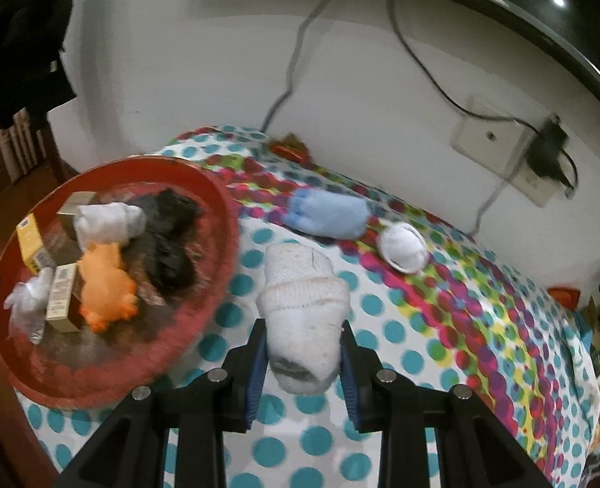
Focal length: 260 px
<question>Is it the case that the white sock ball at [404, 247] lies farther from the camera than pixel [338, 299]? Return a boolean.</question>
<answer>true</answer>
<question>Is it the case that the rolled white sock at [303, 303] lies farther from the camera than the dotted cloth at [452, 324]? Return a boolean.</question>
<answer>false</answer>
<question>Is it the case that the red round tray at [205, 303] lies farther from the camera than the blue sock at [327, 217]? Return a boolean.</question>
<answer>false</answer>
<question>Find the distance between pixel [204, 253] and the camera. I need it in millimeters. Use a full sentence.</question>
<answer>Pixel [204, 253] lies at roughly 250 mm from the camera.</answer>
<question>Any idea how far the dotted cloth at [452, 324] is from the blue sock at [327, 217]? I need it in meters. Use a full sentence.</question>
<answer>From the dotted cloth at [452, 324] to the blue sock at [327, 217] it is 0.183 m.</answer>
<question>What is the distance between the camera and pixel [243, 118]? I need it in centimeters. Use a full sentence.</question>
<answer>From the lens, pixel [243, 118] is about 42.6 cm away.</answer>
